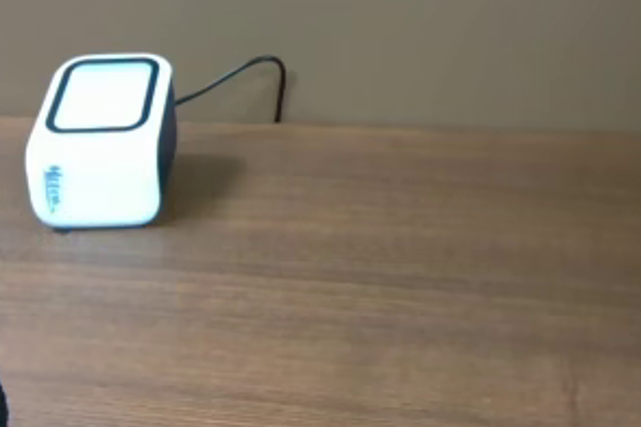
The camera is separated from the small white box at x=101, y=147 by 47.1 cm.
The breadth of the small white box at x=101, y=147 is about 9.6 cm.
